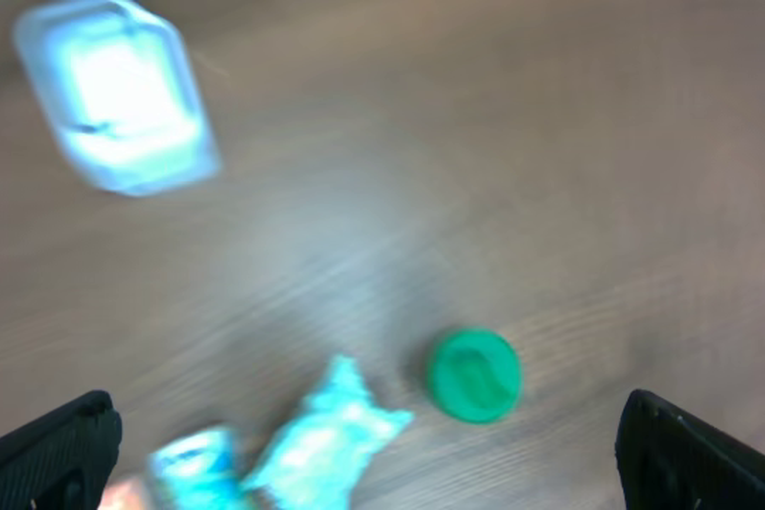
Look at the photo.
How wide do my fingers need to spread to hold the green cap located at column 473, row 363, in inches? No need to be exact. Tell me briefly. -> Approximately 3 inches.
